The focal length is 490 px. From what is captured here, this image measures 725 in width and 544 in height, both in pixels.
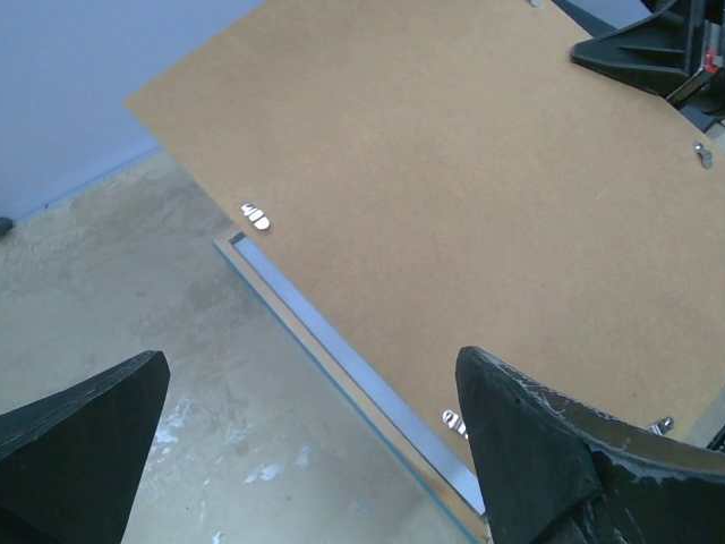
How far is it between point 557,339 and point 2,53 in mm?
592

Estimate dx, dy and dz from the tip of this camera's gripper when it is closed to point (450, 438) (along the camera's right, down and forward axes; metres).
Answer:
(0.066, 0.070, 0.137)

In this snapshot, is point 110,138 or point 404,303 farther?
point 110,138

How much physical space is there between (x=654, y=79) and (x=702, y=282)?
0.151 m

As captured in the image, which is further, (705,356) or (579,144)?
(579,144)

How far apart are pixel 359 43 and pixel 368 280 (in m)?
0.169

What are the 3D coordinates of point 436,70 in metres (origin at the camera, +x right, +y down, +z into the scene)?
(0.052, -0.141, 0.345)

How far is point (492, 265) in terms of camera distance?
1.032ft

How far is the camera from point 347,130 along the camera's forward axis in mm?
321

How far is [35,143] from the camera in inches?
22.42

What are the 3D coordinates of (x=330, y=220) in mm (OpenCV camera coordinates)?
(-21, -32, 304)

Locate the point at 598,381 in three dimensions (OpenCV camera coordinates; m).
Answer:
(0.145, 0.067, 0.304)

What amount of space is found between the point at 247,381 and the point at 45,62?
0.417 m

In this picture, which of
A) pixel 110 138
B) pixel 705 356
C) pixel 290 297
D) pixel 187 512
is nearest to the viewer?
pixel 705 356

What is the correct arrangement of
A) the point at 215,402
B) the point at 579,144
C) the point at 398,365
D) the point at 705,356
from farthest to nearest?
the point at 215,402 > the point at 579,144 > the point at 705,356 > the point at 398,365

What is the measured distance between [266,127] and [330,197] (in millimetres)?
63

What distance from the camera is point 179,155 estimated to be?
0.299 meters

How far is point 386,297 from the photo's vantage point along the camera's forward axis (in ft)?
0.978

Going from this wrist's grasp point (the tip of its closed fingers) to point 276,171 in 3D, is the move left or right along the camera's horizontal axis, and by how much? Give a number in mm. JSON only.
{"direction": "left", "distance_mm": 39}

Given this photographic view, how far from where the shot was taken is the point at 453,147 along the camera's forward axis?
33.2cm

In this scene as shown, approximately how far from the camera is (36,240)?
58.6 centimetres

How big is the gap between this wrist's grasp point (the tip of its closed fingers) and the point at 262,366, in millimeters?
392

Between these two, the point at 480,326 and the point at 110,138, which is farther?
the point at 110,138

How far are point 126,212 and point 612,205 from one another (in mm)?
550

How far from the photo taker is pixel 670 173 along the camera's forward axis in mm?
356

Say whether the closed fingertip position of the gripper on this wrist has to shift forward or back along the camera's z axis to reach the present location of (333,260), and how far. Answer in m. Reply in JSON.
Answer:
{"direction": "forward", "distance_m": 0.151}

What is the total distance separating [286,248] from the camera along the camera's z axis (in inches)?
11.64
